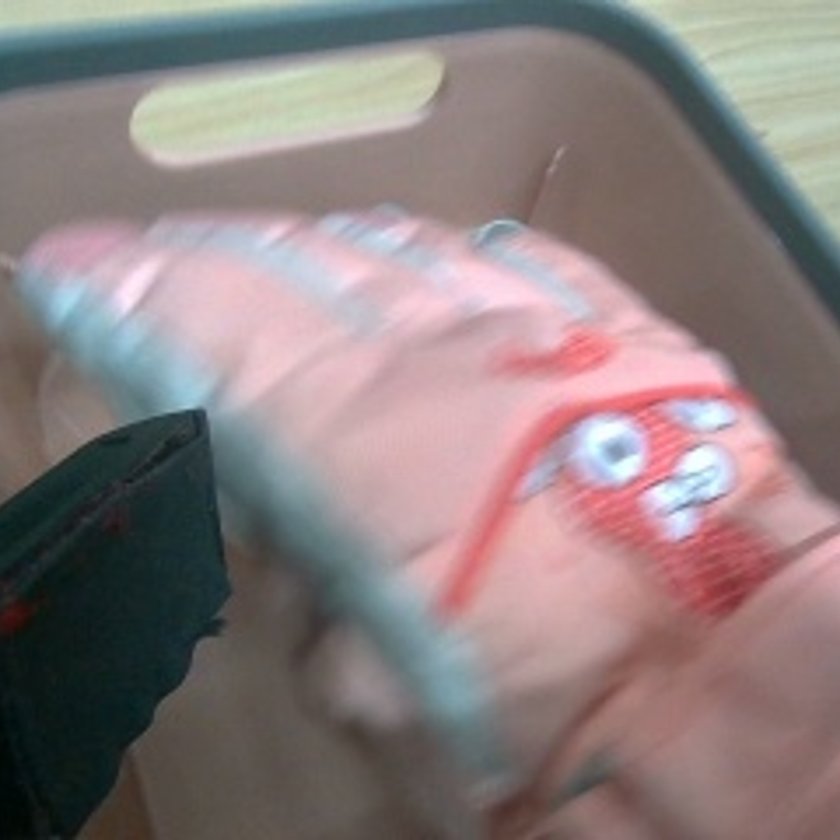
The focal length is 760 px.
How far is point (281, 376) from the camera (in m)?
0.122
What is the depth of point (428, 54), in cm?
20.3
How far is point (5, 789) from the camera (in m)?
0.059
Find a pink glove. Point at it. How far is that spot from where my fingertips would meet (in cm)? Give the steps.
Where the fingertips would meet: at (572, 471), depth ≈ 11.4 cm
Pink glove: at (680, 659), depth ≈ 10.9 cm
Forward = object depth - fingertip depth = 10.9 - 11.4 = -0.5 cm
Right of the fingertips ≈ 1.5 cm
Down from the fingertips ≈ 2.7 cm
Distance = √(forward² + right² + down²) = √((-0.5)² + 1.5² + 2.7²) = 3.1 cm
